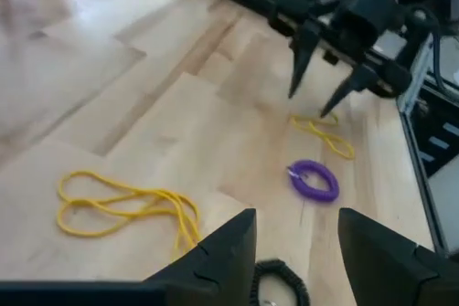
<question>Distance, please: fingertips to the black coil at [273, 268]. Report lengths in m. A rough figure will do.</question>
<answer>Approx. 0.11 metres.</answer>
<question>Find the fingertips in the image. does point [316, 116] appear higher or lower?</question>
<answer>Higher.</answer>
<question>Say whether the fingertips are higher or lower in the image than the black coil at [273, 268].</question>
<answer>Higher.</answer>
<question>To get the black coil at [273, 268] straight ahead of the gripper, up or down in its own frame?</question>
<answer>Down.</answer>
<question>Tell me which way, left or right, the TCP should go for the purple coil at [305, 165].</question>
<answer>Right.</answer>
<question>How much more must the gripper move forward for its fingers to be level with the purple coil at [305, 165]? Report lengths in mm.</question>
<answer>Approx. 190 millimetres.</answer>
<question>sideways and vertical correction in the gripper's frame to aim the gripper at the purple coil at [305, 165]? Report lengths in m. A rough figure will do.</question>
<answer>Right: 0.02 metres, down: 0.05 metres.</answer>
